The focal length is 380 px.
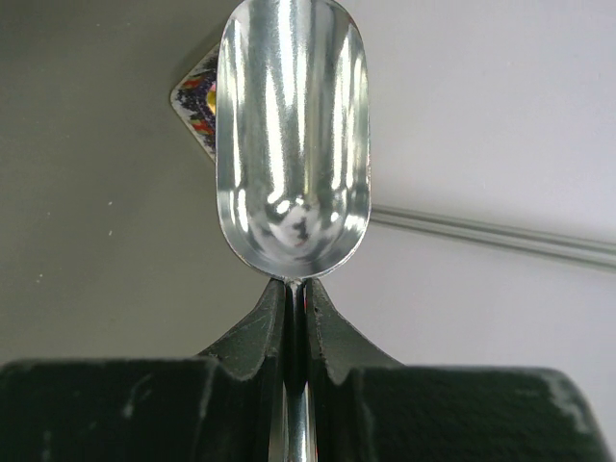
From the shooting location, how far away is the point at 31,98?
0.290 meters

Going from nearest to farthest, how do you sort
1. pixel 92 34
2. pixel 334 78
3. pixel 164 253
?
pixel 334 78, pixel 92 34, pixel 164 253

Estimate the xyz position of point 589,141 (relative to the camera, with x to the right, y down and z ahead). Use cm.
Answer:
(34.8, -11.4, 46.0)

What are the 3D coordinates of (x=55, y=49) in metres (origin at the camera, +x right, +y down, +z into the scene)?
(-0.201, -0.147, 0.296)

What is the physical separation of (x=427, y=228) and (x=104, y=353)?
54.8 centimetres

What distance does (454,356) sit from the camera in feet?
1.762

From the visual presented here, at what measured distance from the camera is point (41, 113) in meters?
0.297

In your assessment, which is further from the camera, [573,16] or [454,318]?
[454,318]

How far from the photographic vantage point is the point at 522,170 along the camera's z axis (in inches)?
21.22

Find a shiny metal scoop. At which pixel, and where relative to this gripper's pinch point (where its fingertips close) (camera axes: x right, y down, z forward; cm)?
[293,143], offset (-0.1, -4.8, -3.2)

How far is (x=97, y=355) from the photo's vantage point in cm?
37.1

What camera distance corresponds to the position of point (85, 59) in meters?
0.314

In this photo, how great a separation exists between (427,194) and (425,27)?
0.293 meters

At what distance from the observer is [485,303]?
0.575 m

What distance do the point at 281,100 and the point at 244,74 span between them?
0.044 ft

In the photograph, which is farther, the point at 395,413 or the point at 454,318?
the point at 454,318

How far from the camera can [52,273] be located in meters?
0.325

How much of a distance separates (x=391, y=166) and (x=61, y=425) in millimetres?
676
